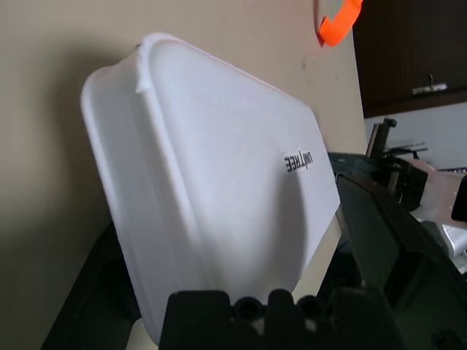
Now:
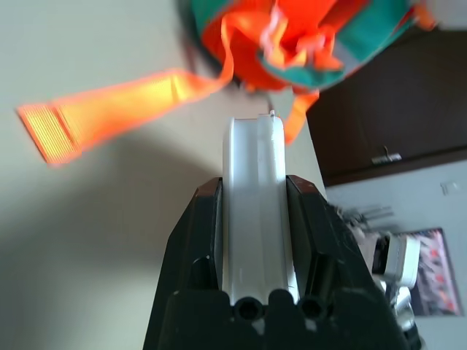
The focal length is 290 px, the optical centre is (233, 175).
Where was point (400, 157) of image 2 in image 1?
[445, 88]
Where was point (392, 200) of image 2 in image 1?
[428, 136]
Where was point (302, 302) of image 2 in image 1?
on the gripper
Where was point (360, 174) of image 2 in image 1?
[396, 106]
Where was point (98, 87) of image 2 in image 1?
out of view
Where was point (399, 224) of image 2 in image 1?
[431, 162]
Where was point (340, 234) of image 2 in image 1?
on the gripper
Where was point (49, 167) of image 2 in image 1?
out of view
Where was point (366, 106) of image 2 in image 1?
[417, 23]
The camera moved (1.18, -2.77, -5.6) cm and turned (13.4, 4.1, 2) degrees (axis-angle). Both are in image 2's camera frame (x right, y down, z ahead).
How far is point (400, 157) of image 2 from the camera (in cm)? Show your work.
In image 1: (445, 88)
Lens distortion: small
With the camera's turn undone = (445, 88) rotated by (-13.4, -4.1, -2) degrees = (405, 154)
Disparity in x = 405 - 400 = 5 px, too small to triangulate
Depth by eye: about 214.5 cm
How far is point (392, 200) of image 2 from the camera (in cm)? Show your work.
In image 1: (428, 136)
Lens distortion: small
With the camera's turn undone = (428, 136) rotated by (-13.4, -4.1, -2) degrees = (398, 198)
Disparity in x = 398 - 392 = 6 px, too small to triangulate
Depth by eye: about 222.3 cm
